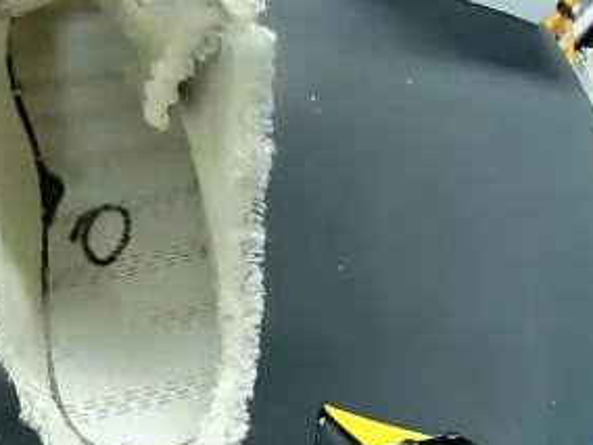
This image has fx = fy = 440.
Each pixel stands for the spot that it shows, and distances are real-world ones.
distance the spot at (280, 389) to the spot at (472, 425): 10.8 centimetres
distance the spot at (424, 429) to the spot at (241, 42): 17.6 centimetres
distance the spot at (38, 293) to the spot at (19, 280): 2.2 centimetres
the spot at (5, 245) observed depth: 10.4 centimetres
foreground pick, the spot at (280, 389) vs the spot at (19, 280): The spot at (19, 280)
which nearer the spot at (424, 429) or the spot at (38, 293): The spot at (38, 293)
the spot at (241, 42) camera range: 9.7 centimetres
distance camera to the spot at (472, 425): 19.5 centimetres
